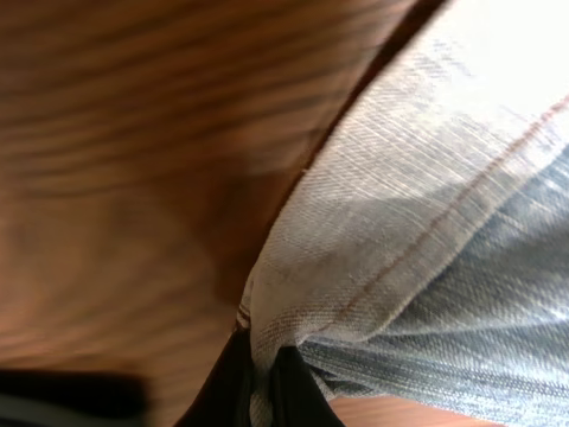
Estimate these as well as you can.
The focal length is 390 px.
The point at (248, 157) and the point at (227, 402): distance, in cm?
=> Just about 4.6cm.
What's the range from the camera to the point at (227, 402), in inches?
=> It's roughly 2.4in from the lens.
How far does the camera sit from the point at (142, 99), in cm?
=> About 7.2cm from the camera.
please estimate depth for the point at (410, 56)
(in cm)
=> The camera is 6.9cm from the point at (410, 56).
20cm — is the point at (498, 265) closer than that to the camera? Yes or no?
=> Yes
